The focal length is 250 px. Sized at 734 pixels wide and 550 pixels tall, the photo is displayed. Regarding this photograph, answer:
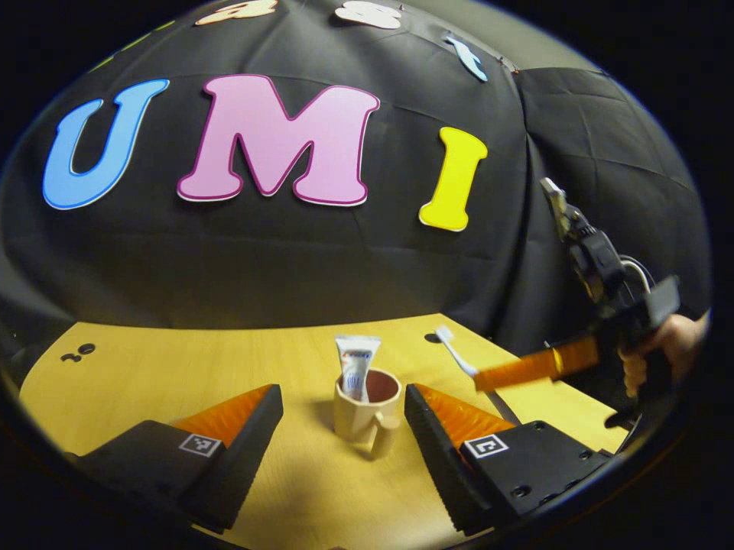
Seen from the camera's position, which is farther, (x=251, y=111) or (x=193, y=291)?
(x=193, y=291)

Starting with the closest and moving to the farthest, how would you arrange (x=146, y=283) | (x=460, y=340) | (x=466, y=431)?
1. (x=466, y=431)
2. (x=146, y=283)
3. (x=460, y=340)

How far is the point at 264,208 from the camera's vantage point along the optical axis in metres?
0.40

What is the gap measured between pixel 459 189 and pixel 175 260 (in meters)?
0.67

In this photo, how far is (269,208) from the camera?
40.7 cm

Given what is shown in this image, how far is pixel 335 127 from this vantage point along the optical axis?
38.1 cm

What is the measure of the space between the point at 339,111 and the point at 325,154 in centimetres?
11.0

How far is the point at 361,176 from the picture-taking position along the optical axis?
0.45 meters

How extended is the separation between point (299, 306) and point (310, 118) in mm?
441

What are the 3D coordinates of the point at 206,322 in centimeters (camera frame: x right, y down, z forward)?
(-35.2, 11.9, 44.4)

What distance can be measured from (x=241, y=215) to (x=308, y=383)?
356 millimetres

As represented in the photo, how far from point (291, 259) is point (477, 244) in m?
0.50

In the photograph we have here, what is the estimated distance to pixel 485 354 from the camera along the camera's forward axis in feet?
1.51

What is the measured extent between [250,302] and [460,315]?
608 millimetres

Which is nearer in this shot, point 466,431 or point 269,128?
point 466,431

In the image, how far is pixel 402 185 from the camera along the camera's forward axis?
0.49 metres

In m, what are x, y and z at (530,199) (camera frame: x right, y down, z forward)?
(0.566, -0.293, 0.667)

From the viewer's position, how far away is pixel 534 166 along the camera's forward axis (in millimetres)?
636

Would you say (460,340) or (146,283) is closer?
(146,283)

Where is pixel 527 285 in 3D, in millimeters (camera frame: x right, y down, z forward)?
(553, 35, 711)

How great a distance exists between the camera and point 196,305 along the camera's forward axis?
0.42 meters

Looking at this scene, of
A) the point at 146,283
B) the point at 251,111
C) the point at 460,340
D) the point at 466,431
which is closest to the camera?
the point at 466,431

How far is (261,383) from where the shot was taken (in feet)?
1.09
